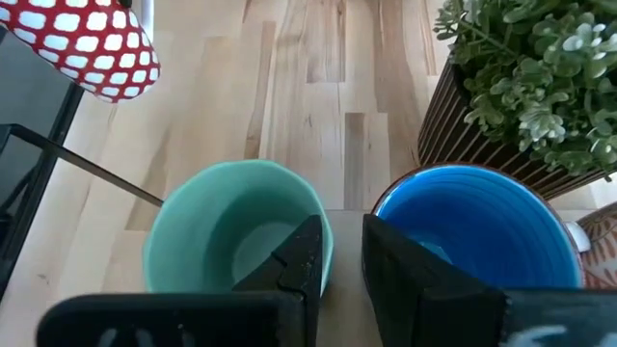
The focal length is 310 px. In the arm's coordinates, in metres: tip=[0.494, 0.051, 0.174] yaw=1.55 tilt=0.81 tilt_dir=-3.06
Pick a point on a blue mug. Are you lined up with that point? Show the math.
Blue mug: pixel (473, 217)
Going straight down, the gripper lands at: (347, 281)
Error right in the image: about 0.067 m
Error up in the image: about 0.018 m
Image right, in the arm's axes = (cos(yaw), sin(yaw)) = (cos(1.55), sin(1.55)) = (0.021, 1.000)
Image up, in the arm's axes = (-sin(yaw), cos(yaw)) = (-1.000, 0.021)
Move = error right * image right + error up * image up = 0.067 * (0.021, 1.000) + 0.018 * (-1.000, 0.021) = (-0.017, 0.067) m
Goal = tip + move = (0.494, 0.051) + (-0.017, 0.067) = (0.477, 0.118) m
Length of the move = sqrt((-0.017)^2 + 0.067^2) = 0.069 m
Lined up (within 0.02 m)? 0.069 >= 0.02, so no
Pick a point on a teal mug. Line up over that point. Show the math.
Teal mug: pixel (236, 231)
Going straight down, the gripper lands at: (347, 281)
Error right in the image: about -0.069 m
Error up in the image: about 0.023 m
Image right, in the arm's axes = (cos(yaw), sin(yaw)) = (cos(1.55), sin(1.55)) = (0.021, 1.000)
Image up, in the arm's axes = (-sin(yaw), cos(yaw)) = (-1.000, 0.021)
Move = error right * image right + error up * image up = -0.069 * (0.021, 1.000) + 0.023 * (-1.000, 0.021) = (-0.024, -0.069) m
Goal = tip + move = (0.494, 0.051) + (-0.024, -0.069) = (0.470, -0.018) m
Length of the move = sqrt((-0.024)^2 + (-0.069)^2) = 0.073 m
Lined up to begin with (within 0.02 m)? 0.073 >= 0.02, so no
